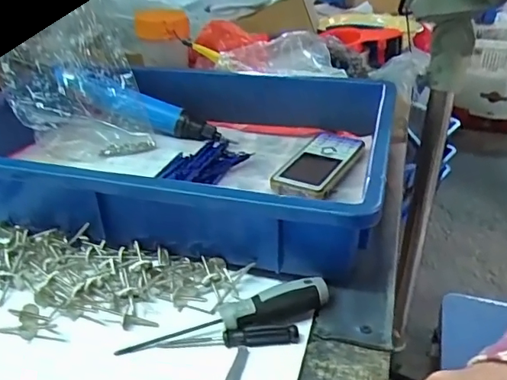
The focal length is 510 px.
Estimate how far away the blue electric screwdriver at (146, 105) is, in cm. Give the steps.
Edge pixels: (56, 68), (219, 138)
True size parallel to the image plane ≈ 21.8 cm
Apparent size = √((219 − 56)² + (138 − 68)²) = 177 px
Distance = focal length × true size / apparent size = 510 × 21.8 / 177 = 62.8 cm
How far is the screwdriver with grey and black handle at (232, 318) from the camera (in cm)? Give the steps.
Edge pixels: (114, 354), (324, 280)
True size parallel to the image plane ≈ 15.2 cm
Apparent size = √((324 − 114)² + (354 − 280)²) = 223 px
Distance = focal length × true size / apparent size = 510 × 15.2 / 223 = 34.8 cm
